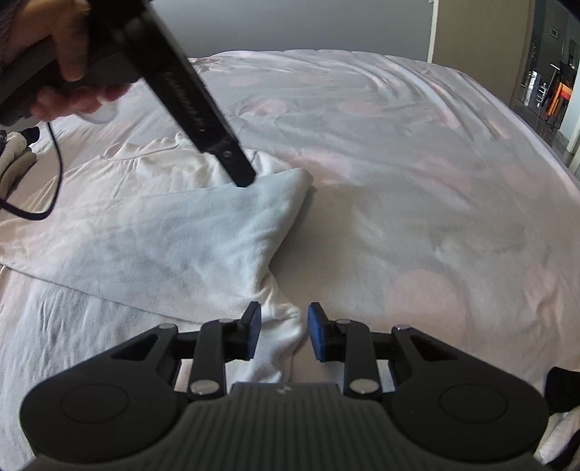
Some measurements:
Checking the spot at pixel (193, 292) against the spot at pixel (424, 162), the farther from the camera turns out to be the spot at pixel (424, 162).
Relative to the camera, the spot at pixel (398, 250) sits at a depth of 21.9 centimeters.
distance from the spot at pixel (106, 50) to the spot at pixel (492, 138) is roughly 52.6 centimeters
Relative to the camera, the spot at pixel (492, 138) sits at a depth of 34.4 centimeters.
The depth at the spot at pixel (106, 50) is 8.7 centimeters.
From the viewpoint of this photo, the spot at pixel (467, 359) is 5.9 centimeters away.
From where the picture was taken, the spot at pixel (212, 315) is about 19.1 centimeters away.
